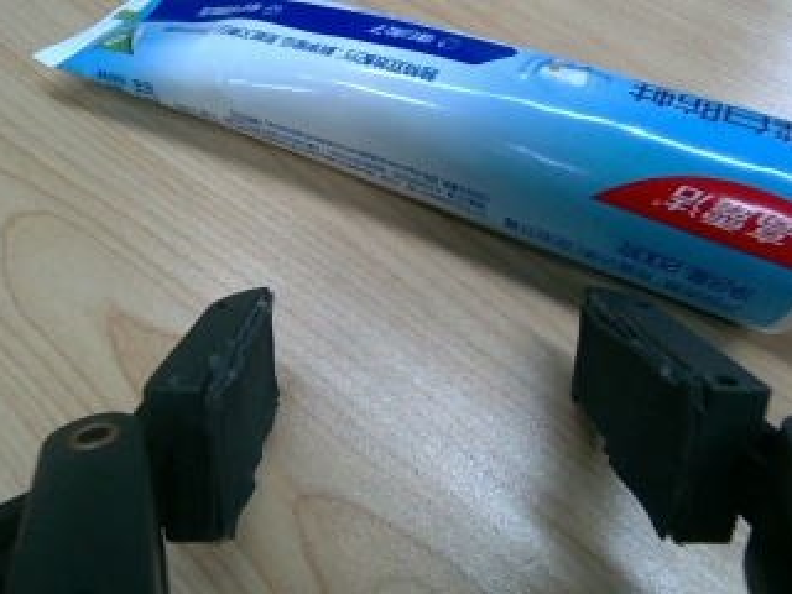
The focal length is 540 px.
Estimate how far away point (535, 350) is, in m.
0.112
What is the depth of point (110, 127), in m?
0.147
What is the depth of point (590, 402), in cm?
9.2
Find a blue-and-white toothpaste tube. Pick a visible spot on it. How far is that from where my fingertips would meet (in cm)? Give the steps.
Where the fingertips would meet: at (422, 327), depth ~ 11.2 cm
Blue-and-white toothpaste tube: at (699, 196), depth ~ 9.2 cm
Forward = object depth - fingertip depth = 9.2 - 11.2 = -2.0 cm
Right of the fingertips ~ 4.6 cm
Down from the fingertips ~ -2.4 cm
Total distance = sqrt(forward**2 + right**2 + down**2) = sqrt((-2.0)**2 + 4.6**2 + (-2.4)**2) = 5.6 cm
